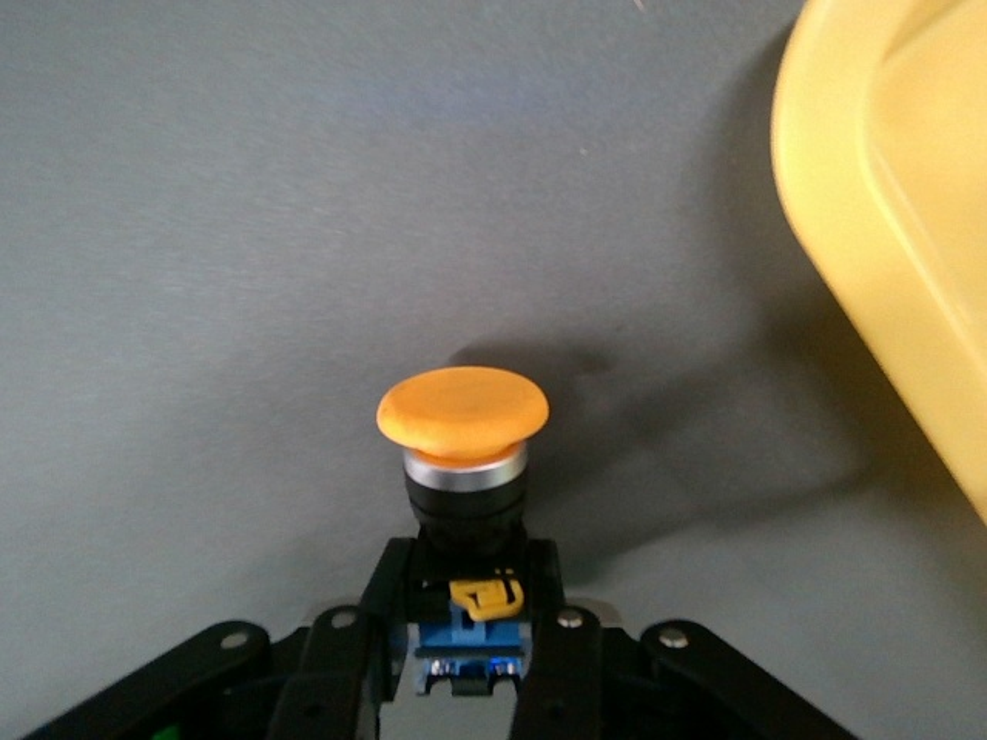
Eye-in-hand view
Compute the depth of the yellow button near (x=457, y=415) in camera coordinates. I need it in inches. 5.1 in
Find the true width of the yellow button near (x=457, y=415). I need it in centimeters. 3.8 cm
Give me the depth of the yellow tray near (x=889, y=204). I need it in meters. 0.103 m
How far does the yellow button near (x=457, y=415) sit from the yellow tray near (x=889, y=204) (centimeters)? 9.0 cm
